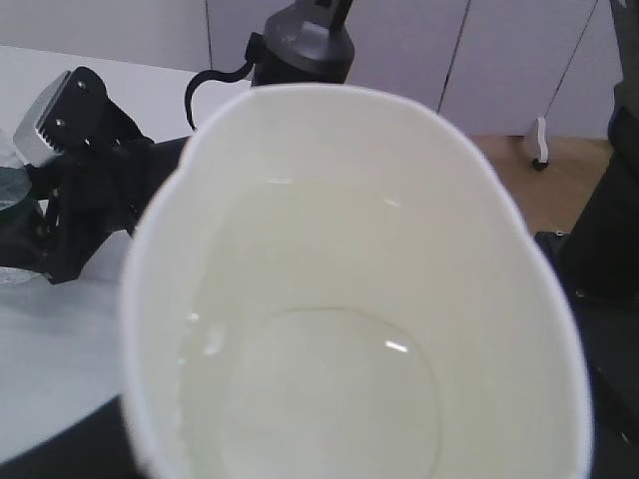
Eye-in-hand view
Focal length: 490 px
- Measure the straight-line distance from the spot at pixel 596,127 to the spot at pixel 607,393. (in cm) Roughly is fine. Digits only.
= 208
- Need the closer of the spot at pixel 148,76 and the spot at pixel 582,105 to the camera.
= spot at pixel 148,76
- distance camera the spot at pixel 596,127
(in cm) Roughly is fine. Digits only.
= 212
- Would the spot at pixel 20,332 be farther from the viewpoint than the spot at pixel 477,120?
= No.
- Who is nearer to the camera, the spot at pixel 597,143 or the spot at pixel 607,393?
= spot at pixel 607,393
